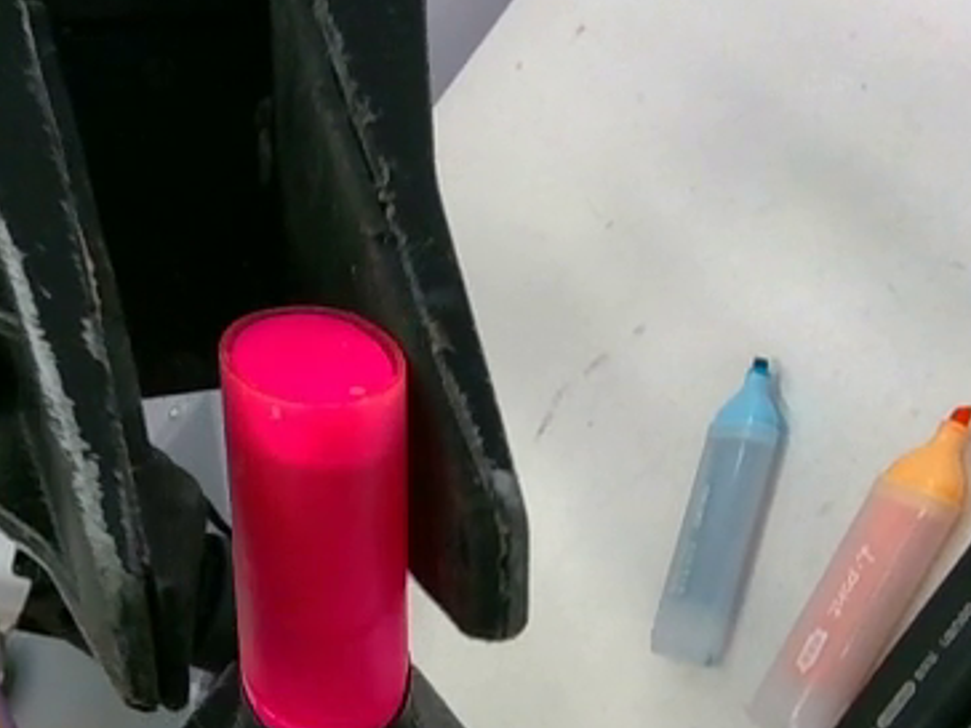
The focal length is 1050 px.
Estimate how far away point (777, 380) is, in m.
0.342
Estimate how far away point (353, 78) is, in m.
0.100
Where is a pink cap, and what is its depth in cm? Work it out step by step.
Pixel: (313, 382)
Opposite edges: (237, 531), (407, 526)
Apparent span = sqrt((407 - 237)**2 + (531 - 526)**2) = 170 px
Actual span ~ 1.4 cm
Depth = focal length * actual span / apparent span = 1050 * 1.4 / 170 = 8.6 cm
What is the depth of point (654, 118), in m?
0.437
